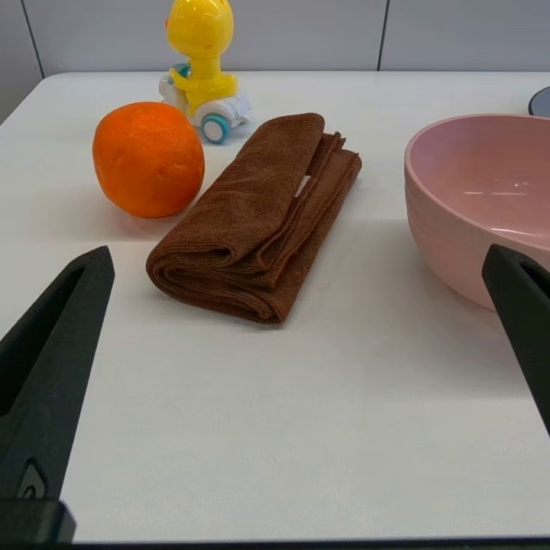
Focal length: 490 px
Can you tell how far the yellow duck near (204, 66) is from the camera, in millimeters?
416 mm
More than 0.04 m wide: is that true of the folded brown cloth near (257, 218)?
Yes
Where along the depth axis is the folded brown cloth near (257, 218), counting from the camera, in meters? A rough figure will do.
0.30 m
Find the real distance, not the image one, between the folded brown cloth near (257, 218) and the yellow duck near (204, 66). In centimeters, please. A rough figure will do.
19 cm
